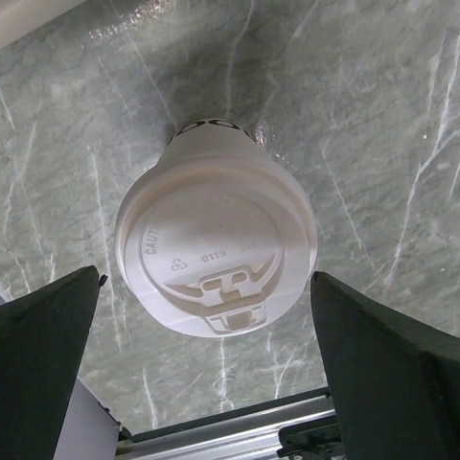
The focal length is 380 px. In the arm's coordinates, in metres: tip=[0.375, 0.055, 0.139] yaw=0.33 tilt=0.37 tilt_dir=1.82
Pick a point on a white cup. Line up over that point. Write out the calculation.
White cup: at (216, 232)
Going straight down, the gripper lands at: (203, 268)
Error right in the image ≈ 0.005 m
Error up in the image ≈ 0.017 m
Image right, in the arm's axes = (cos(yaw), sin(yaw)) = (cos(0.33), sin(0.33)) = (0.946, 0.324)
Image up, in the arm's axes = (-sin(yaw), cos(yaw)) = (-0.324, 0.946)
Move = error right × image right + error up × image up = 0.005 × (0.946, 0.324) + 0.017 × (-0.324, 0.946) = (-0.001, 0.018) m
New position = tip + move = (0.375, 0.055) + (-0.001, 0.018) = (0.374, 0.073) m
Distance to move = √((-0.001)² + 0.018²) = 0.018 m
Lined up before the move (within 0.02 m)? 0.018 < 0.02, so yes
